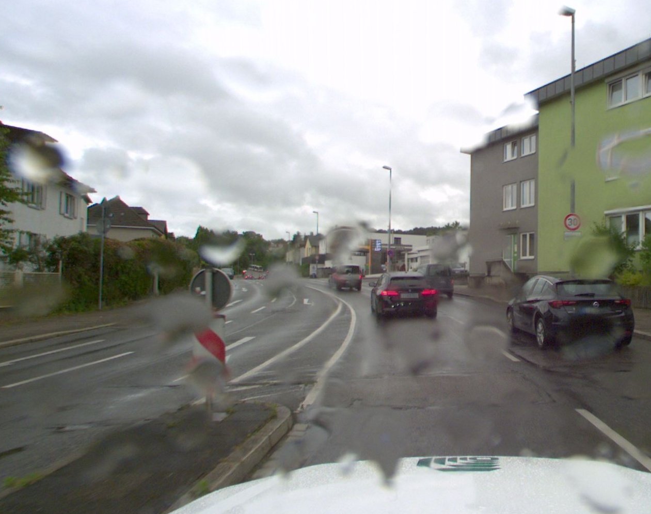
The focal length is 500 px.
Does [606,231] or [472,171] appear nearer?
[606,231]

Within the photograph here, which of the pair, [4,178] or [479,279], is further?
[479,279]

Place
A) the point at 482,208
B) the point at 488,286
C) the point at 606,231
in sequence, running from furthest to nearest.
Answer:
the point at 482,208
the point at 488,286
the point at 606,231

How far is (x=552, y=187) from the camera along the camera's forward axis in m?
23.6

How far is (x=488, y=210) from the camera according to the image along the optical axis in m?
32.9

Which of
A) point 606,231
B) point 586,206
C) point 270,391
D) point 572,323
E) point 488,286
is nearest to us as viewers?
point 270,391

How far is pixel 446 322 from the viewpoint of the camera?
14058 mm

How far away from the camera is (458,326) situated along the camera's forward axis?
14.0 metres

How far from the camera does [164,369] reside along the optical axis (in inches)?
207

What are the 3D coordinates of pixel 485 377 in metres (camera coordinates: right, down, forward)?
(2.34, 1.72, 6.85)

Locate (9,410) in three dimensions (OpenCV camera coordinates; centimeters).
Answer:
(-356, 182, 708)

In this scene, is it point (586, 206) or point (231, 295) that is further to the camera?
point (586, 206)

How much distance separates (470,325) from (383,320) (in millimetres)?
2531

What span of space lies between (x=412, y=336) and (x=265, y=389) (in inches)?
271

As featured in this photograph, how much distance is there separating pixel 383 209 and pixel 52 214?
76.9 feet

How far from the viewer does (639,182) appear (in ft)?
61.2

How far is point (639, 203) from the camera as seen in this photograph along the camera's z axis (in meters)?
18.6

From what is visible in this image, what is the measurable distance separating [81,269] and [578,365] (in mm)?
17474

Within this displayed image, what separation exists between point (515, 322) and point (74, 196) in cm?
3161

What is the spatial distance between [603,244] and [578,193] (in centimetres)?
477

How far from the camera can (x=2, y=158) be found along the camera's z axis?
65.0 ft

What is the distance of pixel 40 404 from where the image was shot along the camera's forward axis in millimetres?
7222

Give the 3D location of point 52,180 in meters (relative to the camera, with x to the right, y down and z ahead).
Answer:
(-14.10, -4.10, 32.25)
